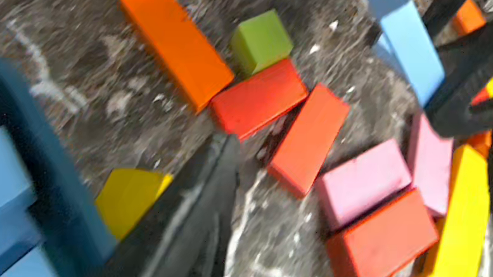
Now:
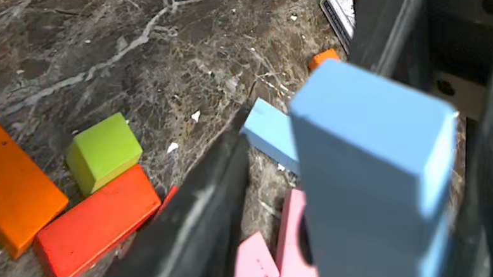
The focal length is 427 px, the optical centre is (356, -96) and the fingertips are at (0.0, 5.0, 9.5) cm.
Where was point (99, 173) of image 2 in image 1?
[258, 60]
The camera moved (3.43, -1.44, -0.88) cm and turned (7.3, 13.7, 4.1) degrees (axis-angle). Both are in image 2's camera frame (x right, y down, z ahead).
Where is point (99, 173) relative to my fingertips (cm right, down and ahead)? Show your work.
Match in image 1: (258, 60)
Lens distortion: small
Without the rotation = (258, 60) rotated by (-7.3, -13.7, -4.1) degrees = (148, 155)
Shift in x = 148 - 99 = 49 px
Pixels from centre = 148 - 356 = -208 px
Depth = (focal length * move right - pixels from centre * move ahead) / shift = (427 * 3.43 - (-208) * (-0.88)) / 49 = (1464.61 - 183.04) / 49 = 1281.57 / 49 = 26.2 cm
Right of the camera ~ -15.8 cm
Down from the camera ~ 15.6 cm
Offset = (right, down, depth) - fingertips = (-15.8, 15.6, 26.2) - (0.0, 5.0, 9.5) = (-15.8, 10.6, 16.7) cm
Would closing now pinch that exact spot? no
